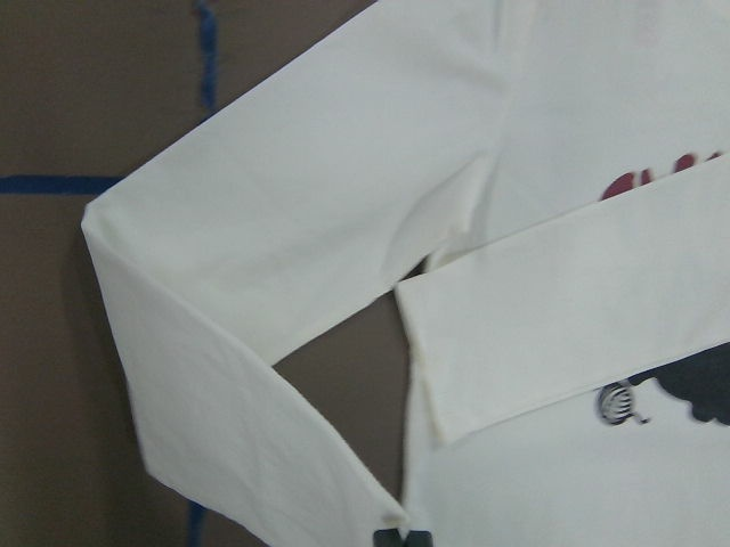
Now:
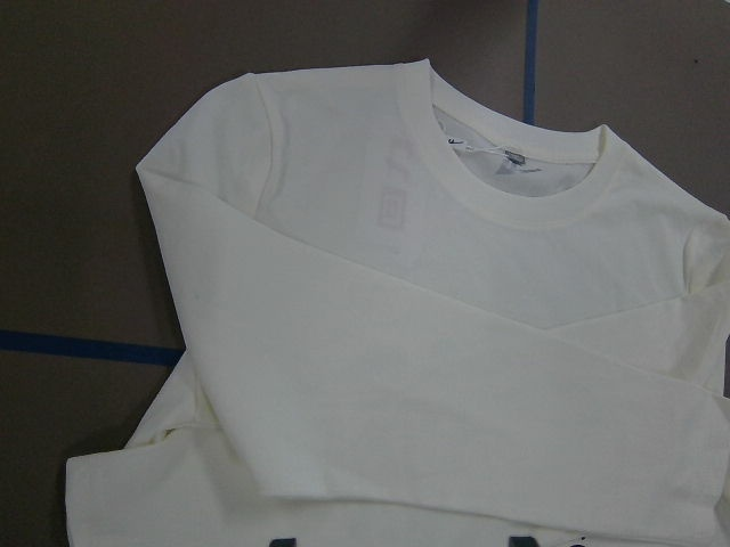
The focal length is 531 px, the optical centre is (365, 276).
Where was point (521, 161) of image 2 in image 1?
out of view
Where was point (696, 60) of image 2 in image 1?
out of view
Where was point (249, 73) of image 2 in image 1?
out of view
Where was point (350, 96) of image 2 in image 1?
out of view
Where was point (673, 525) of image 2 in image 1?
out of view
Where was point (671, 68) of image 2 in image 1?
out of view
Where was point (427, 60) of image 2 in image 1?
out of view
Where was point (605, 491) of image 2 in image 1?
out of view
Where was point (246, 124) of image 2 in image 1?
out of view
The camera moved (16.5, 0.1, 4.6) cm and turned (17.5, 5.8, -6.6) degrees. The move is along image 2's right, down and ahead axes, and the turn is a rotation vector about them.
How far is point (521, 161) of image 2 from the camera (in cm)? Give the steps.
Match in image 1: out of view, so can't triangulate
Depth ≈ 41.0 cm
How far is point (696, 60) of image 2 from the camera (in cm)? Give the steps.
Match in image 1: out of view, so can't triangulate
Depth ≈ 50.2 cm
